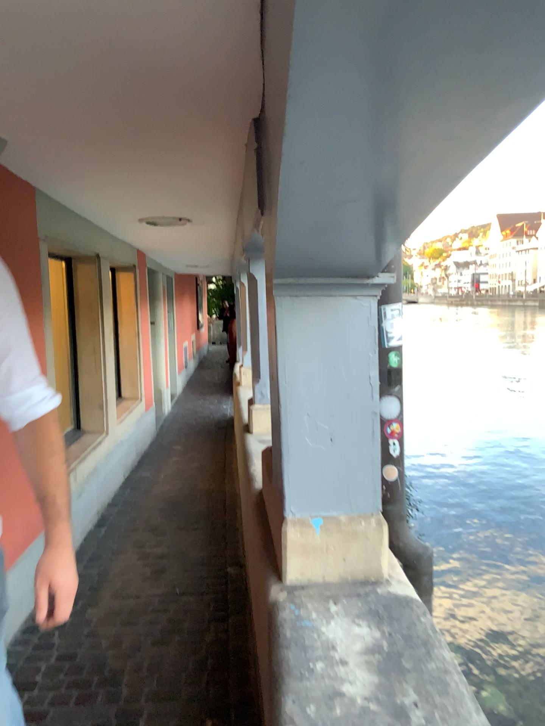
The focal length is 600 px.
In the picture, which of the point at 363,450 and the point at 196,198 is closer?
the point at 363,450

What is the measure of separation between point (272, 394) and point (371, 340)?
0.33 meters

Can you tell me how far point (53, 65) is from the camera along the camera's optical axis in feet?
4.82

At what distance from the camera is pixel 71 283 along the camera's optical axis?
4.58 m

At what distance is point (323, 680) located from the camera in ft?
4.17

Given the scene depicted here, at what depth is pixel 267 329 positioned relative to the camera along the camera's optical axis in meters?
1.71

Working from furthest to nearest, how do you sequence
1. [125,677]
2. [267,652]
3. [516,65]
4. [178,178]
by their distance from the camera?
[178,178] → [125,677] → [267,652] → [516,65]

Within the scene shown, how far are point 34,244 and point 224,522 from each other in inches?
84.5

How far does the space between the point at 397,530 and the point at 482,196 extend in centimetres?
135

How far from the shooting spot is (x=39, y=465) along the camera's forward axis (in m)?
1.26

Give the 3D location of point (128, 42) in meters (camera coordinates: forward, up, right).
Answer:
(1.34, 0.70, -0.32)

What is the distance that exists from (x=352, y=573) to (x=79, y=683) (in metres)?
1.30

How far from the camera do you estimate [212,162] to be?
8.85 ft

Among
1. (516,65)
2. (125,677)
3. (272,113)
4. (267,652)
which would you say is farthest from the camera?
(125,677)

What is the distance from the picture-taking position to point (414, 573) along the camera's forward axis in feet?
6.47

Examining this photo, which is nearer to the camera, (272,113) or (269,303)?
(272,113)

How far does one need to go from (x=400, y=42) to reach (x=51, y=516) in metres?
1.08

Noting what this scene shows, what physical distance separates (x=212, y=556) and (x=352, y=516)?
1974 mm

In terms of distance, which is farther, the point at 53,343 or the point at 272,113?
the point at 53,343

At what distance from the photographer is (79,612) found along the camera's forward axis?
9.47 feet

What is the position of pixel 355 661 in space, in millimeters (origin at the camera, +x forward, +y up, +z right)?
(1340, -681, 186)

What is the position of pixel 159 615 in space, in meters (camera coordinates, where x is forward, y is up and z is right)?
(2.85, -1.23, -0.53)

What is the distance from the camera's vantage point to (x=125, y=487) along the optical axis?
186 inches
